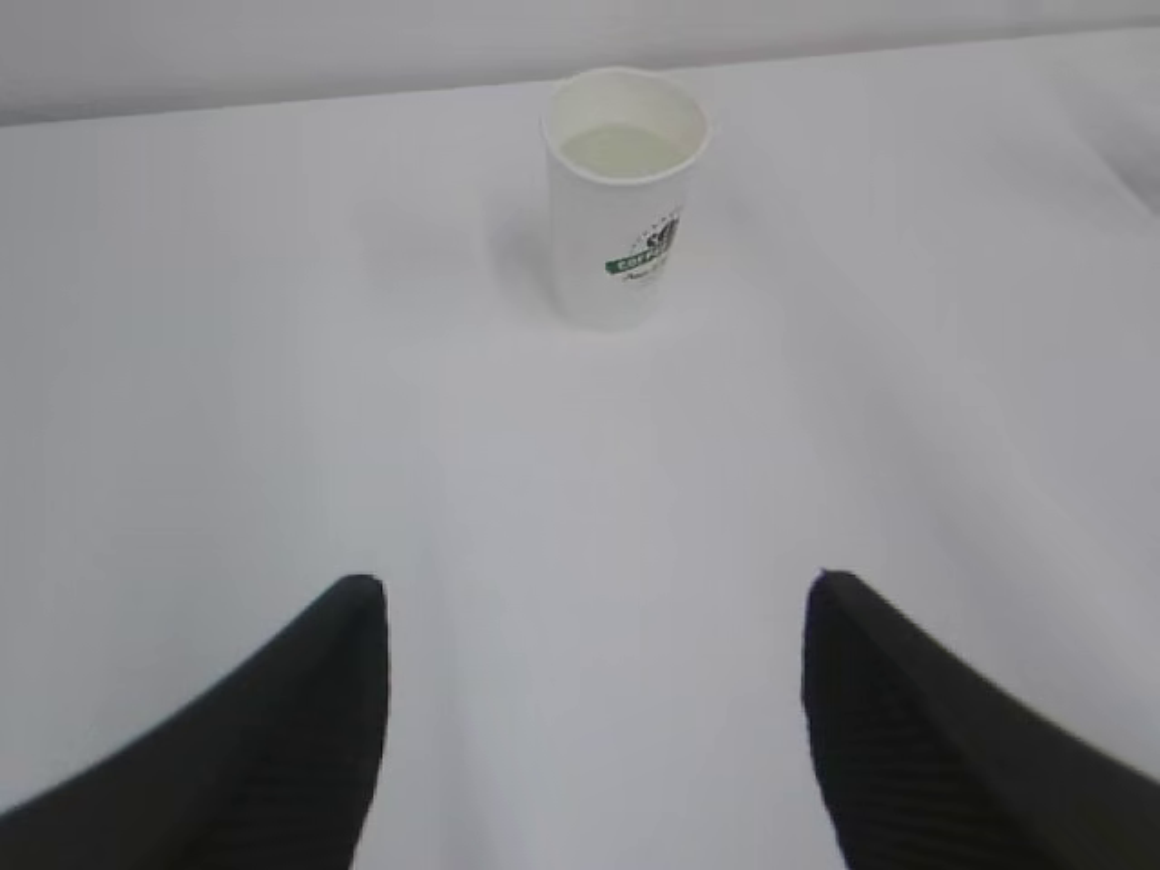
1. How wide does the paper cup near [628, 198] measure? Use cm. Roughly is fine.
7 cm
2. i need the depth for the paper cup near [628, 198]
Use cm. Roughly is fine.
41 cm
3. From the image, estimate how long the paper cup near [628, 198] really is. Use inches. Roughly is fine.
5 in
